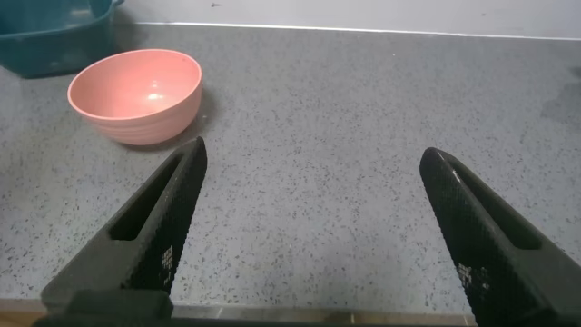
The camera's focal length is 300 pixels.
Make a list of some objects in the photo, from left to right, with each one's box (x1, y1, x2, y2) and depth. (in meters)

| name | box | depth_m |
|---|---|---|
| teal plastic container | [0, 0, 124, 78] | 0.408 |
| pink bowl | [68, 49, 202, 145] | 0.410 |

